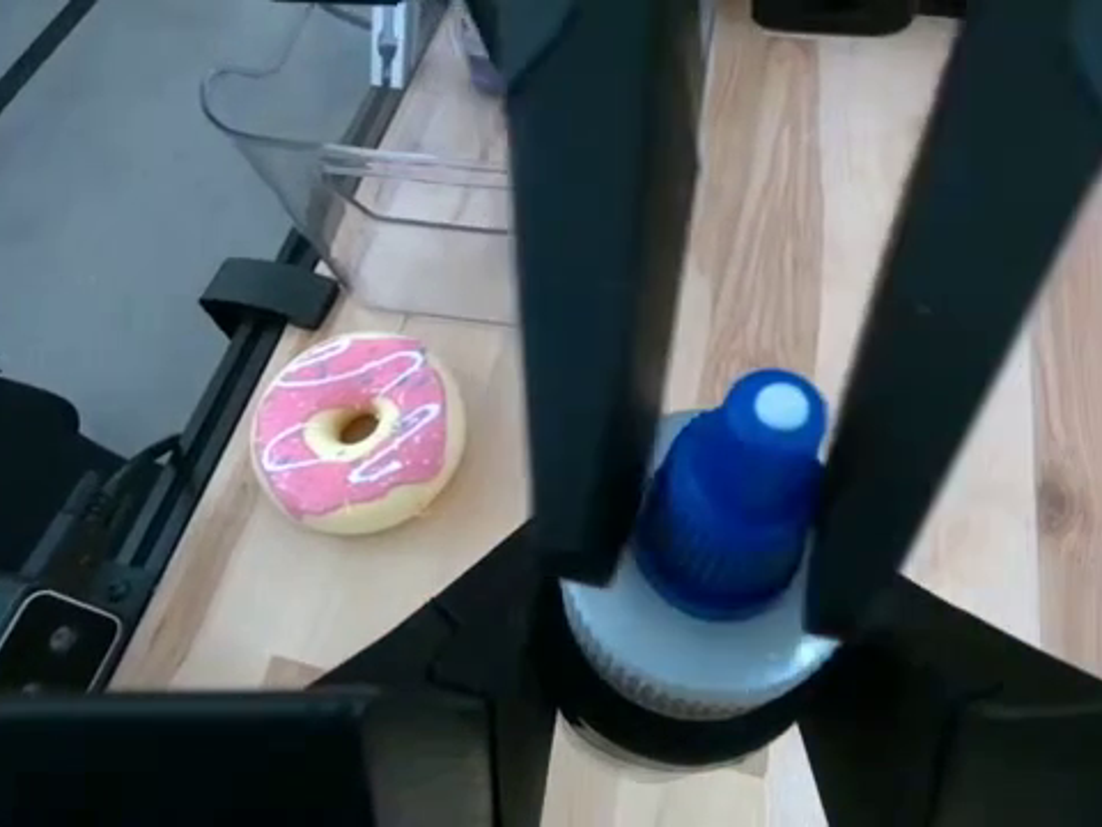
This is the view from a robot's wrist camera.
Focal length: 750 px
For someone standing behind the camera and looking the same way, is the pink donut to their left or right?
left
Sweeping your eyes across from the right edge, would the pink donut be seen after or before the midpoint?
after
Suppose the image is mirrored across its vertical midline. Is the blue cap @ [724, 520] then left or right of centre?
left
